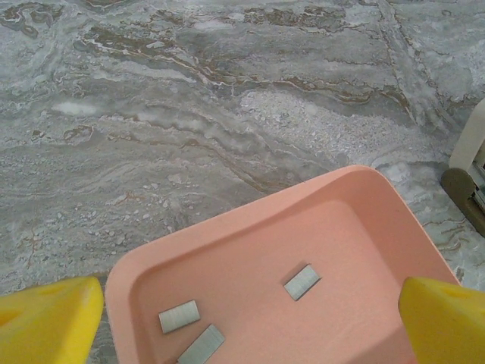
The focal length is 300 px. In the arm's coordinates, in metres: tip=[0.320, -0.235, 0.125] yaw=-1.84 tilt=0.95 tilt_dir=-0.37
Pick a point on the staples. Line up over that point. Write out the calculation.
Staples: pixel (302, 281)
Where the gripper would land: (227, 317)
Gap right in the image ≈ 0.050 m
Gap up in the image ≈ 0.023 m
Image right, in the arm's axes = (cos(yaw), sin(yaw)) = (cos(-1.84), sin(-1.84)) = (-0.266, -0.964)
Image up, in the arm's axes = (-sin(yaw), cos(yaw)) = (0.964, -0.266)
Move = gap right * image right + gap up * image up = 0.050 * (-0.266, -0.964) + 0.023 * (0.964, -0.266) = (0.009, -0.054) m
Goal = tip + move = (0.320, -0.235) + (0.009, -0.054) = (0.329, -0.289) m
Length of the move = sqrt(0.009^2 + (-0.054)^2) = 0.055 m
Lined up before the move (within 0.02 m)? 0.055 >= 0.02, so no
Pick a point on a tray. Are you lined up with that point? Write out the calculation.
Tray: pixel (227, 231)
Where the gripper would land: (227, 317)
Gap right in the image ≈ -0.003 m
Gap up in the image ≈ 0.051 m
Image right, in the arm's axes = (cos(yaw), sin(yaw)) = (cos(-1.84), sin(-1.84)) = (-0.266, -0.964)
Image up, in the arm's axes = (-sin(yaw), cos(yaw)) = (0.964, -0.266)
Move = gap right * image right + gap up * image up = -0.003 * (-0.266, -0.964) + 0.051 * (0.964, -0.266) = (0.050, -0.011) m
Goal = tip + move = (0.320, -0.235) + (0.050, -0.011) = (0.370, -0.246) m
Length of the move = sqrt(0.050^2 + (-0.011)^2) = 0.051 m
Lined up (within 0.02 m)? 0.051 >= 0.02, so no
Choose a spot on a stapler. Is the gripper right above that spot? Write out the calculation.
Stapler: pixel (471, 152)
Where the gripper would land: (227, 317)
Gap right in the image ≈ 0.176 m
Gap up in the image ≈ 0.112 m
Image right, in the arm's axes = (cos(yaw), sin(yaw)) = (cos(-1.84), sin(-1.84)) = (-0.266, -0.964)
Image up, in the arm's axes = (-sin(yaw), cos(yaw)) = (0.964, -0.266)
Move = gap right * image right + gap up * image up = 0.176 * (-0.266, -0.964) + 0.112 * (0.964, -0.266) = (0.061, -0.199) m
Goal = tip + move = (0.320, -0.235) + (0.061, -0.199) = (0.381, -0.434) m
Length of the move = sqrt(0.061^2 + (-0.199)^2) = 0.208 m
Lined up (within 0.02 m)? 0.208 >= 0.02, so no
